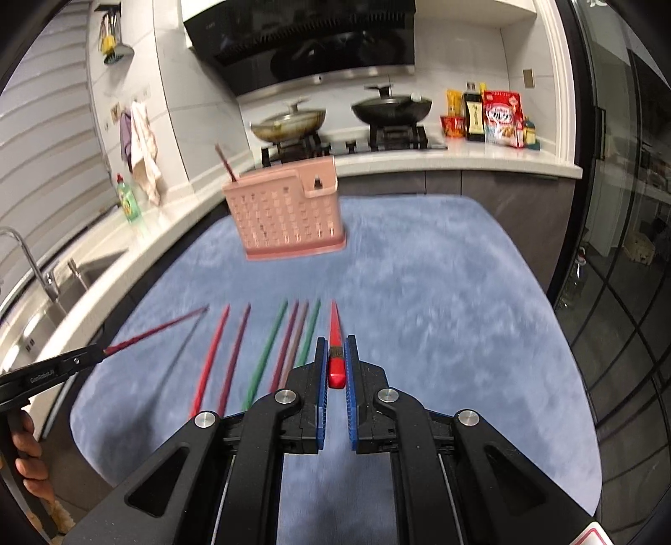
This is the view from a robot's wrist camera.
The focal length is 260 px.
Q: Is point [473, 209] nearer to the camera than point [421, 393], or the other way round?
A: Point [421, 393].
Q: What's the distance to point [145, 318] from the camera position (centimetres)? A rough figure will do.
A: 37 centimeters.
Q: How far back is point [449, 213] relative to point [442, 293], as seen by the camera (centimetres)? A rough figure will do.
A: 18 centimeters.
